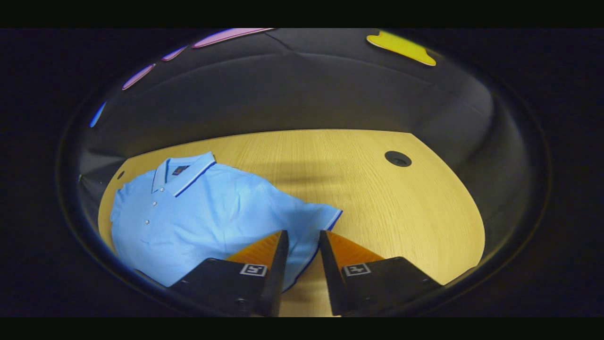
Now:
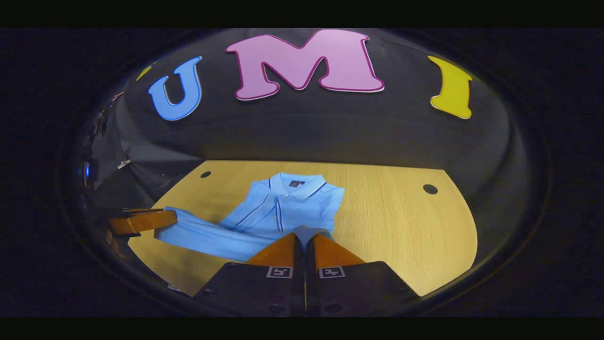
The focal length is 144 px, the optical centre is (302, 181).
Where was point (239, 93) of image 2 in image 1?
out of view
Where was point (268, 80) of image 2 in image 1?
out of view
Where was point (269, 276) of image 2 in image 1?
on the gripper
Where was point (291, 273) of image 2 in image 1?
on the gripper
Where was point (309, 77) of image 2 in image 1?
out of view
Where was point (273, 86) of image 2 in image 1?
out of view
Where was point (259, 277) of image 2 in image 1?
on the gripper
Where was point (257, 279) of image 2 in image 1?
on the gripper
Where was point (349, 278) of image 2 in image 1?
on the gripper
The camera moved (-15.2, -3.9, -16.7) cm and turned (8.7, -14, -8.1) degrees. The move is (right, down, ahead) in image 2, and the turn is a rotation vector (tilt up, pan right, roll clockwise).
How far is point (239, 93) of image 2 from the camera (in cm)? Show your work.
Match in image 1: out of view, so can't triangulate
Estimated depth ≈ 29.6 cm
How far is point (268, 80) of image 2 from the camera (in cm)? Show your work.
Match in image 1: out of view, so can't triangulate
Estimated depth ≈ 26.3 cm
